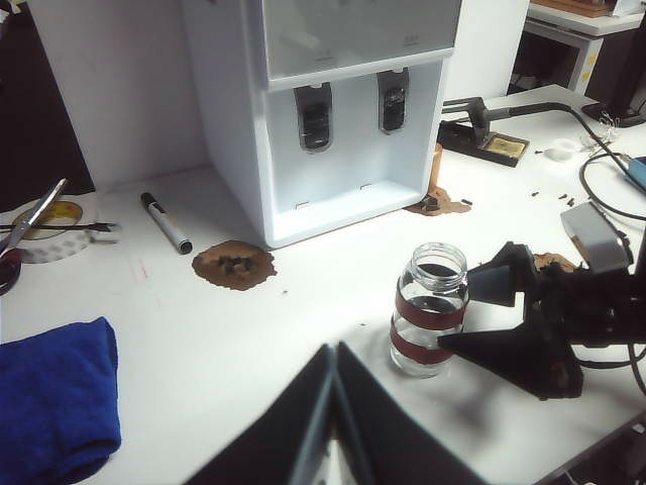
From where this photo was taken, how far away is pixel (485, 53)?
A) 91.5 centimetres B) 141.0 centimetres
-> A
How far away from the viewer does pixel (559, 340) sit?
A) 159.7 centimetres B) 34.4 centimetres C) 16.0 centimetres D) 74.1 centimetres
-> B
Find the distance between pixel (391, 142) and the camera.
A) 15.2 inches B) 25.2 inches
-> B
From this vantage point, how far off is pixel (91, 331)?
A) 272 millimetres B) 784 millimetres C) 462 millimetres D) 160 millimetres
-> C
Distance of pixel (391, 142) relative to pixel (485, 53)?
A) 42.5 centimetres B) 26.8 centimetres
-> A
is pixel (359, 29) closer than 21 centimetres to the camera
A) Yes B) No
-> B
